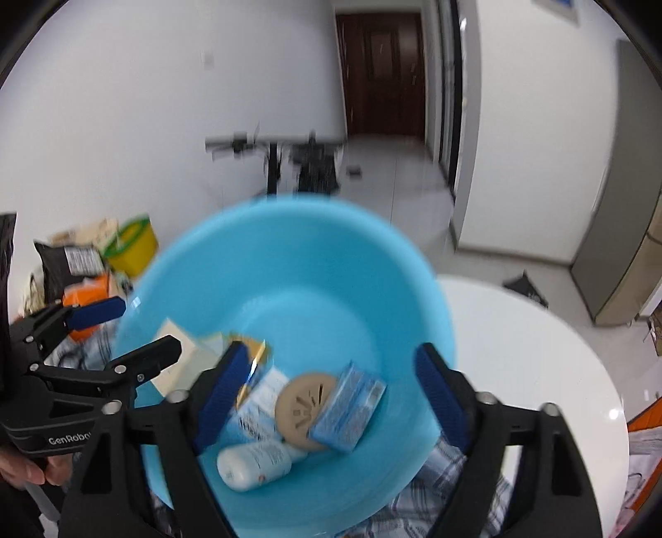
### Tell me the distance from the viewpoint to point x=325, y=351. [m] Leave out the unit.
0.273

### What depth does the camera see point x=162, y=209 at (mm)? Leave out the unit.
822

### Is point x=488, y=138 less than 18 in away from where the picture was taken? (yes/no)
No.

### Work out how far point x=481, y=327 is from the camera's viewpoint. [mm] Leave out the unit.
303

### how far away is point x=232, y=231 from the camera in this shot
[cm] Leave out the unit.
26.5

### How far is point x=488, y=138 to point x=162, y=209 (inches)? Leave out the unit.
60.2

